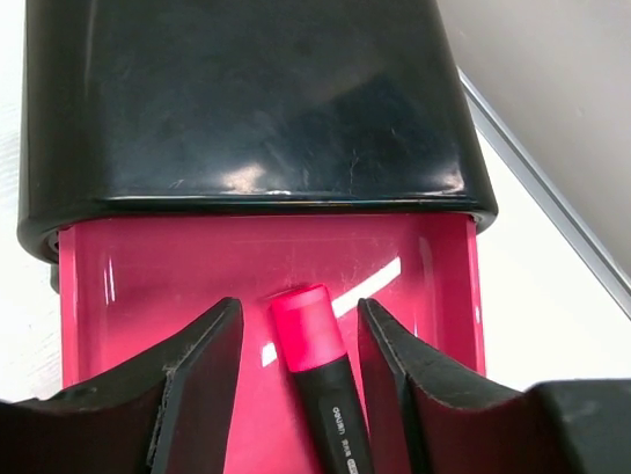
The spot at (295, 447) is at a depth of 202 mm.
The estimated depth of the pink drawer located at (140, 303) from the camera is 181 mm.
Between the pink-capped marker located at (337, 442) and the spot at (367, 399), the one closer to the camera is the spot at (367, 399).
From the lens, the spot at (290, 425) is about 202 mm away.
